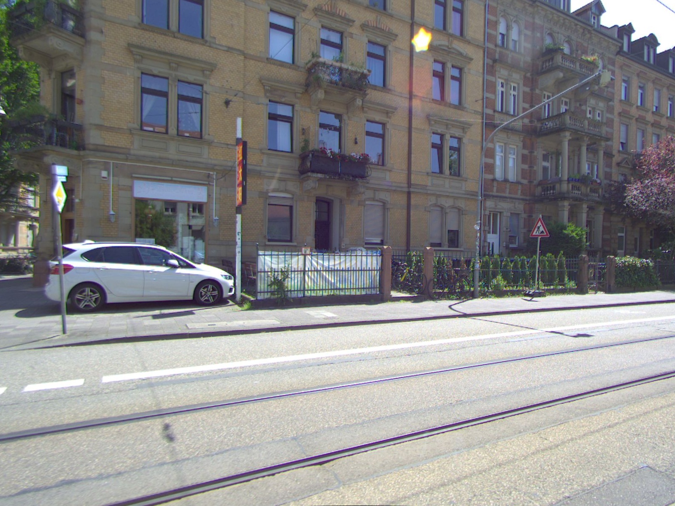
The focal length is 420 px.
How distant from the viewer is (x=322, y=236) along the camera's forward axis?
1998cm

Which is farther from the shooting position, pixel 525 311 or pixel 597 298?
pixel 597 298

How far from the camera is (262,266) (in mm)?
11205

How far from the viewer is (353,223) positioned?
1914 centimetres

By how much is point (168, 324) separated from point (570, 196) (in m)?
22.5

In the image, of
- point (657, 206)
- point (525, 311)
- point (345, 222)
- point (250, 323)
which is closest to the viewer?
point (250, 323)

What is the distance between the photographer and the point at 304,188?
17966mm

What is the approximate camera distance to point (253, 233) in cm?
1710

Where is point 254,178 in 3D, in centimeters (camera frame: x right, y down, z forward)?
(-332, -290, 1709)

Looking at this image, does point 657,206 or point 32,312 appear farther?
point 657,206

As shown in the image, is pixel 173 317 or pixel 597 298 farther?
pixel 597 298

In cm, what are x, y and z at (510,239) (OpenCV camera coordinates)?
(1053, -77, 2464)

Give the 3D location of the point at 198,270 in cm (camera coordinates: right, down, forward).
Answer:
(-362, 45, 1108)

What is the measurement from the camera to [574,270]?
56.4 ft

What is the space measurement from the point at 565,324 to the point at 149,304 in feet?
32.3

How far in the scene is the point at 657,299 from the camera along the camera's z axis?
48.8ft

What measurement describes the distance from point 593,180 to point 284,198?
18.8 m

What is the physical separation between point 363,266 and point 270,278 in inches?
112

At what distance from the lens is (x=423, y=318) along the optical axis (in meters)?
9.86

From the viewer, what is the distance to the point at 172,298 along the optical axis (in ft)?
37.8

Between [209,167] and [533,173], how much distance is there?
18.7 metres

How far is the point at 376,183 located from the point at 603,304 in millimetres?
10567

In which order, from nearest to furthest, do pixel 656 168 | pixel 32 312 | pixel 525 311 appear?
1. pixel 32 312
2. pixel 525 311
3. pixel 656 168
